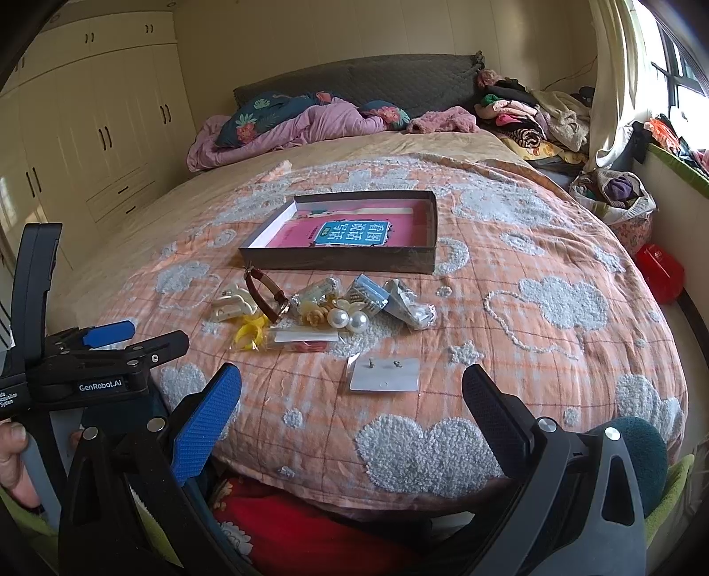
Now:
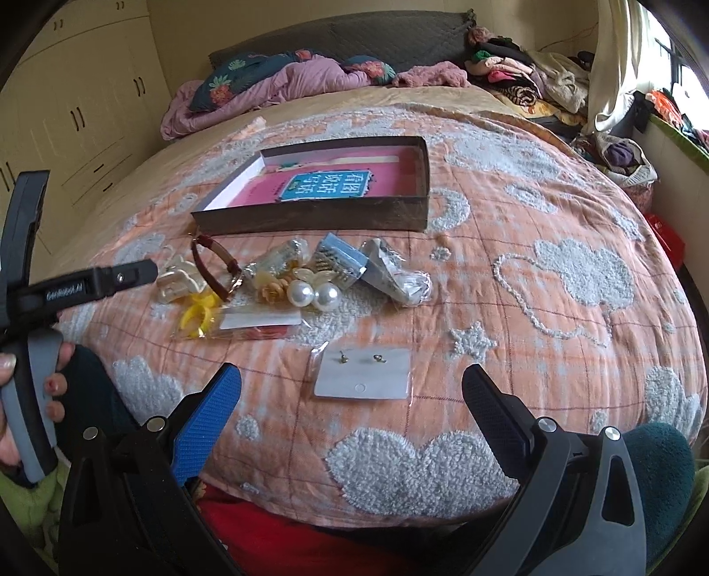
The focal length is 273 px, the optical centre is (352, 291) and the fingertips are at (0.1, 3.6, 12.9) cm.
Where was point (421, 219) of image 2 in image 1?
[430, 264]
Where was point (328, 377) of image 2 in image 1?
[359, 378]
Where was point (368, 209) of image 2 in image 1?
[388, 256]
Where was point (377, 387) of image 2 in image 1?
[396, 383]
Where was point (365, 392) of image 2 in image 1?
[387, 387]
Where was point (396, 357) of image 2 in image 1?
[409, 364]
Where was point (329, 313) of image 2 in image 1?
[358, 334]
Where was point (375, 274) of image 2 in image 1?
[394, 306]
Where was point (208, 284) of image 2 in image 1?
[260, 308]
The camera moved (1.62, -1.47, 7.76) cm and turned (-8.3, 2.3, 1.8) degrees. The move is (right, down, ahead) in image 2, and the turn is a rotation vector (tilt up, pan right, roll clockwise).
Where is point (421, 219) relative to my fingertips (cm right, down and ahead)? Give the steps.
Match in image 1: (430, 264)
Lens distortion: small
Without the rotation = (430, 264) rotated by (8.3, -2.3, -1.8) degrees = (419, 221)
Disparity in x = 419 - 421 = -2 px, too small to triangulate
Depth by eye ~ 26.5 cm
Right of the camera ~ 7.1 cm
Down from the camera ~ -7.4 cm
Offset = (right, down, depth) - fingertips = (7.1, -7.4, 26.5) - (0.1, 3.6, 12.9) = (7.0, -11.0, 13.6) cm
Would closing now pinch that exact spot? no
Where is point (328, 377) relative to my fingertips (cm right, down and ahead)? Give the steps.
Match in image 1: (359, 378)
Lens distortion: small
Without the rotation = (359, 378) rotated by (8.3, -2.3, -1.8) degrees = (350, 336)
Disparity in y = 336 - 377 = -41 px
Pixels from centre = 336 - 291 = 45 px
Depth = (focal length * move down - pixels from centre * move ahead) / disparity = (273 * (-1.47) - 45 * 7.76) / (-41) = (-401.31 - 349.2) / (-41) = -750.51 / (-41) = 18.3 cm
Right of the camera ~ -1.6 cm
Down from the camera ~ 6.0 cm
Offset = (right, down, depth) - fingertips = (-1.6, 6.0, 18.3) - (0.1, 3.6, 12.9) = (-1.7, 2.4, 5.4) cm
Would closing now pinch that exact spot? no
